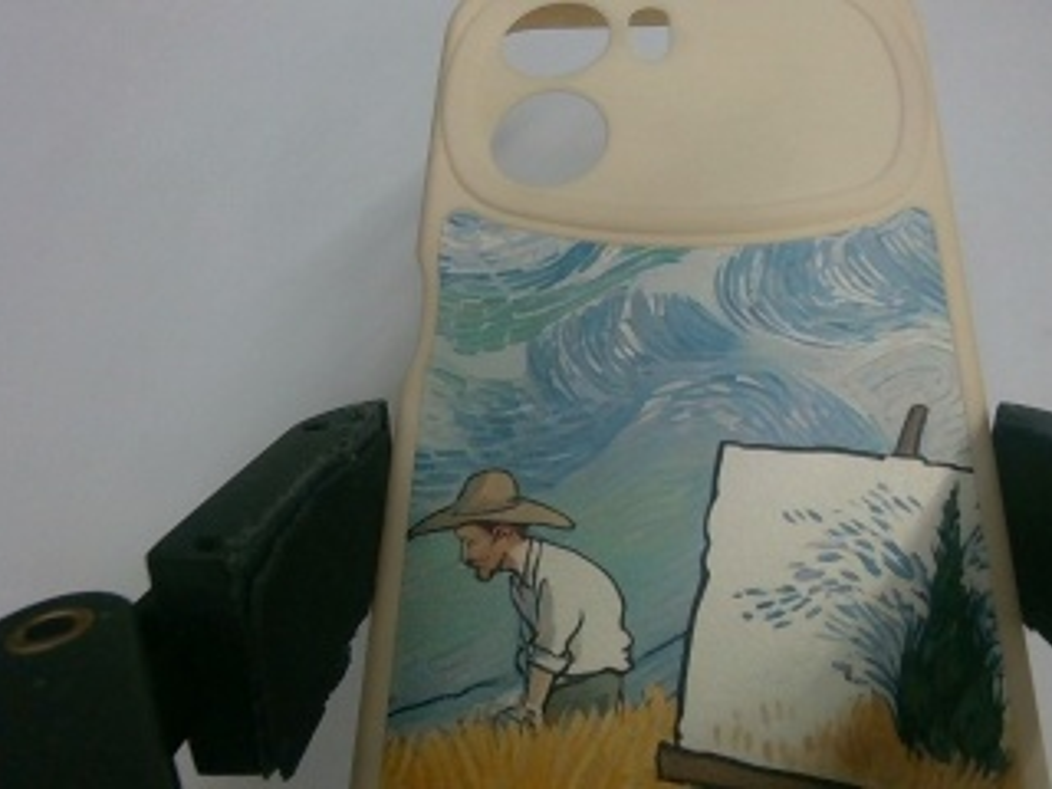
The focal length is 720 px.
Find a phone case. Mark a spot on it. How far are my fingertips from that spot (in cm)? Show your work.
Where the fingertips would meet: pixel (685, 441), depth ~ 11.4 cm
Phone case: pixel (698, 599), depth ~ 7.9 cm
Forward = object depth - fingertip depth = 7.9 - 11.4 = -3.5 cm
Right of the fingertips ~ -0.1 cm
Down from the fingertips ~ 1.5 cm
Straight-line distance = sqrt(forward**2 + right**2 + down**2) = sqrt((-3.5)**2 + (-0.1)**2 + 1.5**2) = 3.8 cm
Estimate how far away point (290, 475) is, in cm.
7.3
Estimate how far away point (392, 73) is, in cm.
19.9
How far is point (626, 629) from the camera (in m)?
0.078
